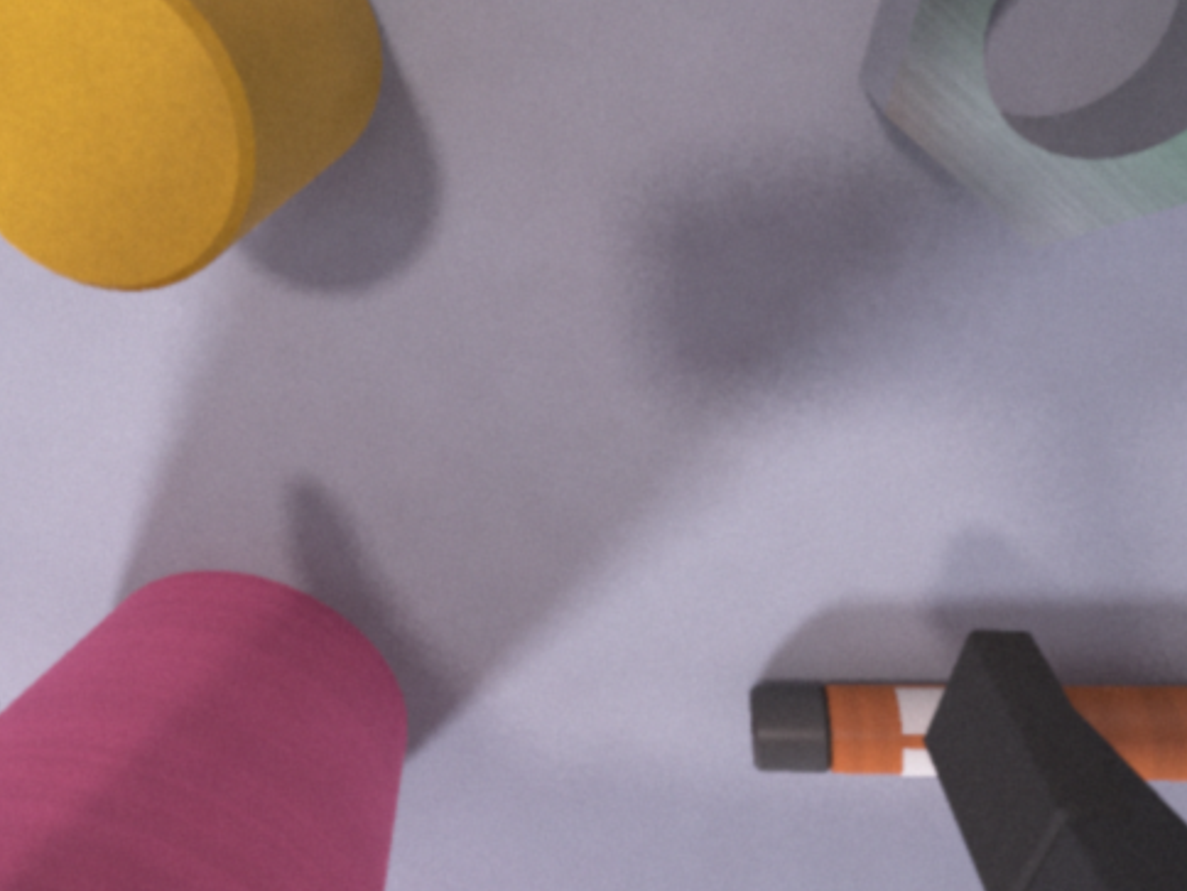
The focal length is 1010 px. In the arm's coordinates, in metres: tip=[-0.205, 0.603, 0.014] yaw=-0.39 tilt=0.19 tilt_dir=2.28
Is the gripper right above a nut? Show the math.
Nut: at (1171, 101)
Spot straight below the gripper: (547, 385)
Gap right in the picture ≈ 0.064 m
Gap up in the picture ≈ 0.049 m
Picture right, in the arm's axes = (cos(yaw), sin(yaw)) = (cos(-0.39), sin(-0.39)) = (0.925, -0.380)
Picture up, in the arm's axes = (-sin(yaw), cos(yaw)) = (0.380, 0.925)
Move = gap right · picture right + gap up · picture up = 0.064 · (0.925, -0.380) + 0.049 · (0.380, 0.925) = (0.078, 0.021) m
Goal = tip + move = (-0.205, 0.603) + (0.078, 0.021) = (-0.127, 0.624) m
Distance to move = √(0.078² + 0.021²) = 0.081 m
Lined up (within 0.02 m)? 0.081 ≥ 0.02, so no
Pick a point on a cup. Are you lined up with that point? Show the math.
Cup: at (163, 818)
Spot straight below the gripper: (547, 385)
Gap right in the picture ≈ -0.039 m
Gap up in the picture ≈ -0.038 m
Picture right, in the arm's axes = (cos(yaw), sin(yaw)) = (cos(-0.39), sin(-0.39)) = (0.925, -0.380)
Picture up, in the arm's axes = (-sin(yaw), cos(yaw)) = (0.380, 0.925)
Move = gap right · picture right + gap up · picture up = -0.039 · (0.925, -0.380) + (-0.038) · (0.380, 0.925) = (-0.051, -0.020) m
Goal = tip + move = (-0.205, 0.603) + (-0.051, -0.020) = (-0.256, 0.583) m
Distance to move = √((-0.051)² + (-0.020)²) = 0.055 m
Lined up (within 0.02 m)? 0.055 ≥ 0.02, so no
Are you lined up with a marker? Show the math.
Marker: at (1122, 713)
Spot straight below the gripper: (547, 385)
Gap right in the picture ≈ 0.089 m
Gap up in the picture ≈ -0.037 m
Picture right, in the arm's axes = (cos(yaw), sin(yaw)) = (cos(-0.39), sin(-0.39)) = (0.925, -0.380)
Picture up, in the arm's axes = (-sin(yaw), cos(yaw)) = (0.380, 0.925)
Move = gap right · picture right + gap up · picture up = 0.089 · (0.925, -0.380) + (-0.037) · (0.380, 0.925) = (0.068, -0.068) m
Goal = tip + move = (-0.205, 0.603) + (0.068, -0.068) = (-0.137, 0.535) m
Distance to move = √(0.068² + (-0.068)²) = 0.096 m
Lined up (within 0.02 m)? 0.096 ≥ 0.02, so no
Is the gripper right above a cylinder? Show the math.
Cylinder: at (148, 89)
Spot straight below the gripper: (547, 385)
Gap right in the picture ≈ -0.033 m
Gap up in the picture ≈ 0.049 m
Picture right, in the arm's axes = (cos(yaw), sin(yaw)) = (cos(-0.39), sin(-0.39)) = (0.925, -0.380)
Picture up, in the arm's axes = (-sin(yaw), cos(yaw)) = (0.380, 0.925)
Move = gap right · picture right + gap up · picture up = -0.033 · (0.925, -0.380) + 0.049 · (0.380, 0.925) = (-0.012, 0.058) m
Goal = tip + move = (-0.205, 0.603) + (-0.012, 0.058) = (-0.217, 0.661) m
Distance to move = √((-0.012)² + 0.058²) = 0.059 m
Lined up (within 0.02 m)? 0.059 ≥ 0.02, so no
